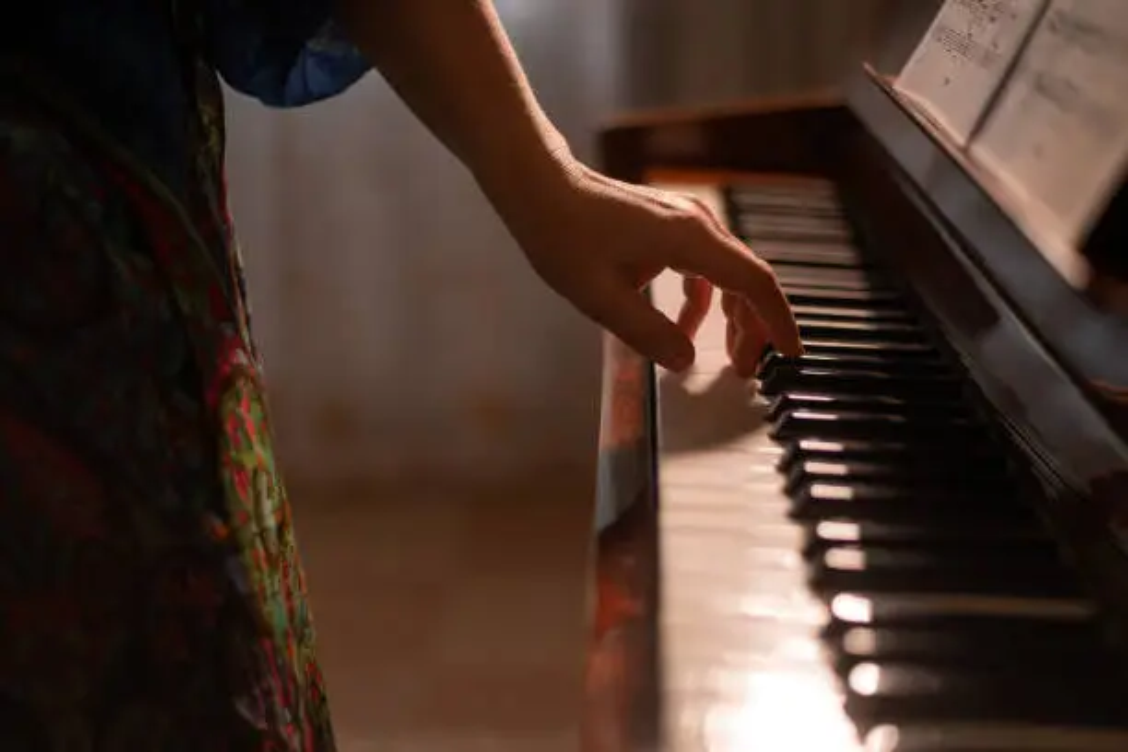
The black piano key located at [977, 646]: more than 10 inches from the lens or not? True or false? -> true
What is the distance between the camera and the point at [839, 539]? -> Around 73.2 centimeters.
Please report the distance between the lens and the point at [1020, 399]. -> The depth is 79.7 centimeters.
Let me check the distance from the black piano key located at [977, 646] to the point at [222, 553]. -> Somewhere around 23.3 centimeters.
